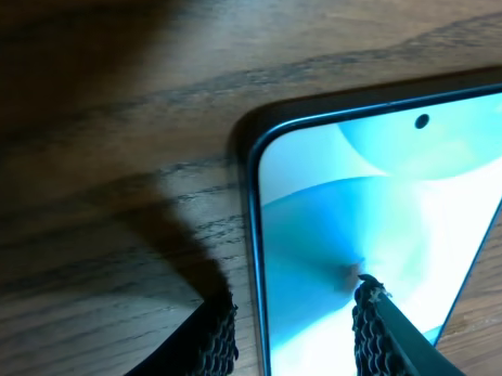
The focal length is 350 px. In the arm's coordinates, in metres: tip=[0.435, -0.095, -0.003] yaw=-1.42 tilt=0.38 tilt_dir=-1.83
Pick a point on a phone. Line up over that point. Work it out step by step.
Phone: pixel (380, 165)
Spot straight below the gripper: (279, 306)
Gap right in the picture ≈ 0.023 m
Gap up in the picture ≈ 0.041 m
Picture right, in the arm's axes = (cos(yaw), sin(yaw)) = (cos(-1.42), sin(-1.42)) = (0.150, -0.989)
Picture up, in the arm's axes = (-sin(yaw), cos(yaw)) = (0.989, 0.150)
Move = gap right × picture right + gap up × picture up = 0.023 × (0.150, -0.989) + 0.041 × (0.989, 0.150) = (0.044, -0.017) m
Target = tip + move = (0.435, -0.095) + (0.044, -0.017) = (0.479, -0.112) m
Length of the move = √(0.044² + (-0.017)²) = 0.047 m
Lined up already (within 0.02 m)? 0.047 ≥ 0.02, so no
